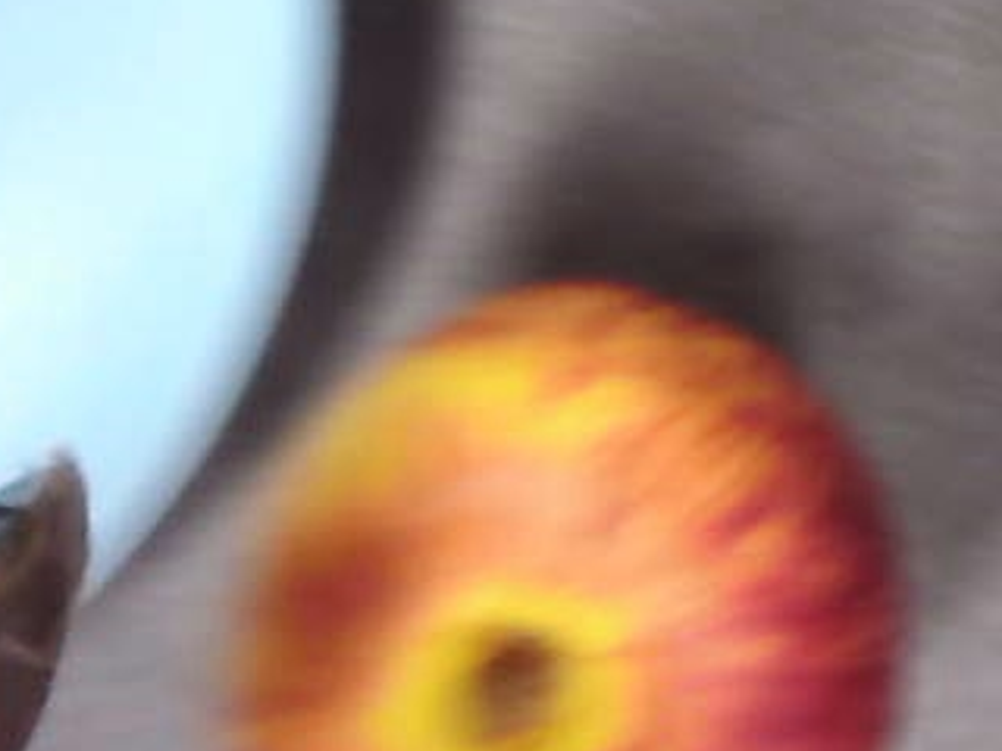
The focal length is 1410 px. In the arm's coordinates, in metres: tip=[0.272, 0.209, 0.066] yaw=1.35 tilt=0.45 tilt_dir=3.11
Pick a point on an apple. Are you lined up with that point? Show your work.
Apple: at (568, 630)
Where the gripper would land: (581, 499)
Error right in the picture: about -0.001 m
Error up in the picture: about -0.011 m
Picture right, in the arm's axes = (cos(yaw), sin(yaw)) = (cos(1.35), sin(1.35)) = (0.219, 0.976)
Picture up, in the arm's axes = (-sin(yaw), cos(yaw)) = (-0.976, 0.219)
Move = error right * picture right + error up * picture up = -0.001 * (0.219, 0.976) + (-0.011) * (-0.976, 0.219) = (0.011, -0.003) m
Target = tip + move = (0.272, 0.209) + (0.011, -0.003) = (0.283, 0.206) m
Distance to move = sqrt(0.011^2 + (-0.003)^2) = 0.011 m
Lined up (within 0.02 m)? 0.011 < 0.02, so yes
